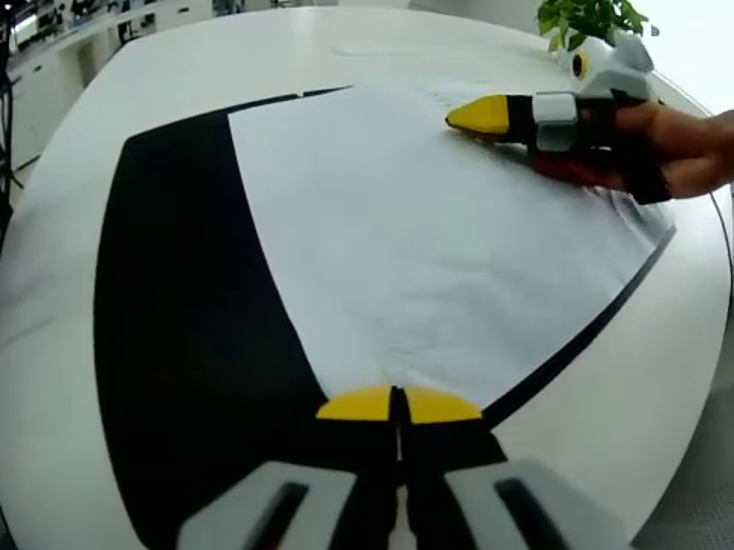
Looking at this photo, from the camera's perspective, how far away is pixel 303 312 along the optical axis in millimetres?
144

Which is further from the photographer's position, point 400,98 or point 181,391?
point 400,98

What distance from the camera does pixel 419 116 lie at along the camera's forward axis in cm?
25.7

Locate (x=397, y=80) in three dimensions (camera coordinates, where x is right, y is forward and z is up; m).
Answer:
(0.030, 0.305, 0.216)

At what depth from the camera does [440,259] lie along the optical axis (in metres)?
0.166

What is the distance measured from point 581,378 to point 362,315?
0.119m

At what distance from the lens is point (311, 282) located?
6.05 inches

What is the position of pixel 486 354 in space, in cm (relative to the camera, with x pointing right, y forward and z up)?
(5.4, 13.7, -3.8)

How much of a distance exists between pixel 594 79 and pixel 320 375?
10.73 inches

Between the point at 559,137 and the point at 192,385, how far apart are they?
0.265 meters

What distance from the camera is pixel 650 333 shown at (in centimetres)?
14.9

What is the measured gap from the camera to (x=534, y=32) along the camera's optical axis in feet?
5.704

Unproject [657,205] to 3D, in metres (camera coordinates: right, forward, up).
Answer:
(0.295, 0.216, 0.062)

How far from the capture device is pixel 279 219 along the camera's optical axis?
177 millimetres

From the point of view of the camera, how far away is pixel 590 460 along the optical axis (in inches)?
4.19

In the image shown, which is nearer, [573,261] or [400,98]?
[573,261]

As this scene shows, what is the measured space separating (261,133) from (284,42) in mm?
327

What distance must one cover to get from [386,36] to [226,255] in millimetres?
556

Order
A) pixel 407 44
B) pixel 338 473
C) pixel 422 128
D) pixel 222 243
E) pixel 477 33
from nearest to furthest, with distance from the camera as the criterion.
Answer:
pixel 338 473 → pixel 222 243 → pixel 422 128 → pixel 407 44 → pixel 477 33

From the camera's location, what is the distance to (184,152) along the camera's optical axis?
0.210 meters

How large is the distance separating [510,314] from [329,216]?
11.3 cm

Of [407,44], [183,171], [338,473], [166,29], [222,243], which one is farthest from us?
[166,29]

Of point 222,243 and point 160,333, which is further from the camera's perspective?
point 222,243
